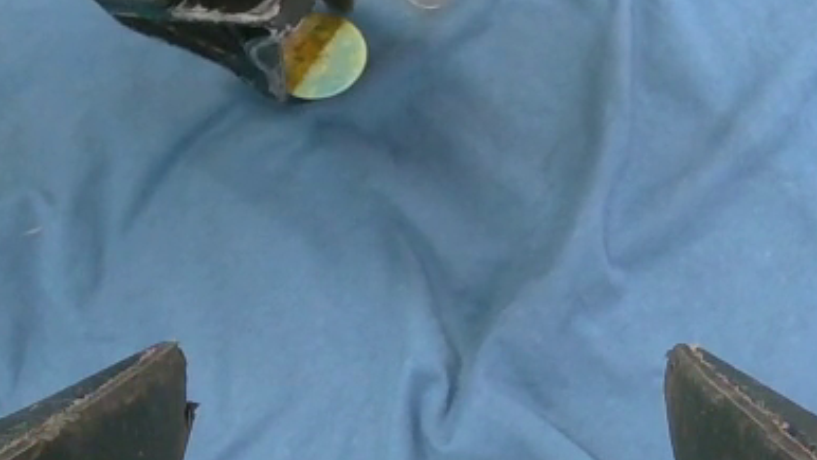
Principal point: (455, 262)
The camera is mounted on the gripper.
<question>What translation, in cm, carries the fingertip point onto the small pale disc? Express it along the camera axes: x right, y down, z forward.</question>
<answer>(-5.0, -11.1, 21.2)</answer>
